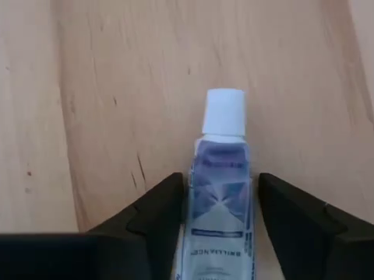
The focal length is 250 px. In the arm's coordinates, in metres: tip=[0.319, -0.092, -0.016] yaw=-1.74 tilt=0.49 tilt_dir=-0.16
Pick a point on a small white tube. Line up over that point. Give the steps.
Small white tube: at (219, 197)
Spot straight below the gripper: (222, 186)
Offset right in the image ≈ -0.004 m
Offset up in the image ≈ -0.003 m
Image right, in the arm's axes = (cos(yaw), sin(yaw)) = (cos(-1.74), sin(-1.74)) = (-0.168, -0.986)
Image up, in the arm's axes = (-sin(yaw), cos(yaw)) = (0.986, -0.168)
Move = offset right × image right + offset up × image up = -0.004 × (-0.168, -0.986) + (-0.003) × (0.986, -0.168) = (-0.002, 0.004) m
Goal = tip + move = (0.319, -0.092) + (-0.002, 0.004) = (0.317, -0.088) m
Length of the move = √((-0.002)² + 0.004²) = 0.004 m
Lined up already (within 0.02 m)? 0.004 < 0.02, so yes
